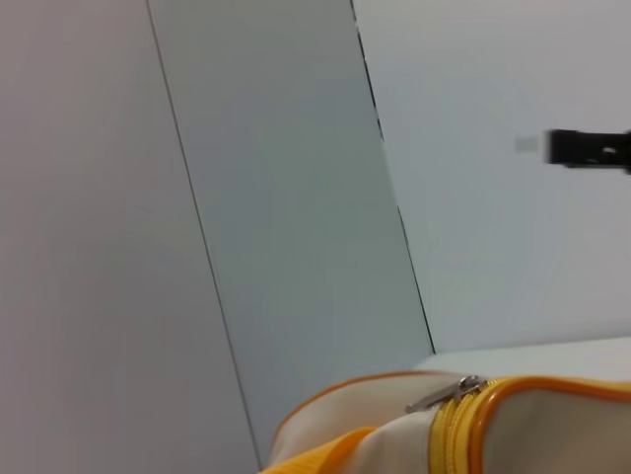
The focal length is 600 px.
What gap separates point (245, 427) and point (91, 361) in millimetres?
187

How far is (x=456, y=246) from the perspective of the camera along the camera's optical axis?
0.888m

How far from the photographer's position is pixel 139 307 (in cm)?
51.3

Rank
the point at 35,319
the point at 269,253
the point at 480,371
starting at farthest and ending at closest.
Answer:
the point at 480,371
the point at 269,253
the point at 35,319

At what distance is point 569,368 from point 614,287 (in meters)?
0.146

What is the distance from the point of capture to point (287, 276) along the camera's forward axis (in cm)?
68.3

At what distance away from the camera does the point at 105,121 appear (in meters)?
0.513

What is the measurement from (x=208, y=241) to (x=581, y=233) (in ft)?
1.629

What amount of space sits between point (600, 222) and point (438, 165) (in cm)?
22.9

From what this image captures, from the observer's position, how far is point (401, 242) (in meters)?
0.915

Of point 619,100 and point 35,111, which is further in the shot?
point 619,100

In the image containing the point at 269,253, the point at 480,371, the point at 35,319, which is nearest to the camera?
the point at 35,319

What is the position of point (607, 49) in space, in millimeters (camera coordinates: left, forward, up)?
(-365, 740, 232)

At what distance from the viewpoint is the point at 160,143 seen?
0.559 m

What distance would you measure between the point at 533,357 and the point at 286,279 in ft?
1.140

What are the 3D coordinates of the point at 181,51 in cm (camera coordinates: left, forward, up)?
(12.6, 59.9, 18.6)

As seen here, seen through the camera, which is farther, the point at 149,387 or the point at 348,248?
the point at 348,248

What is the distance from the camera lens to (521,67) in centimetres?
79.8

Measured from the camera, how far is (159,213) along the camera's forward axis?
1.788 ft

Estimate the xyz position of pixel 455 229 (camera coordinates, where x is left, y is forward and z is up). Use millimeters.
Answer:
(-215, 885, 15)

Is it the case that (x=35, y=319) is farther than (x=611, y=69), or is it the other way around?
(x=611, y=69)

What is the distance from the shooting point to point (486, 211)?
2.805 feet

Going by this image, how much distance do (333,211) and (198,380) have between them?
0.311 metres
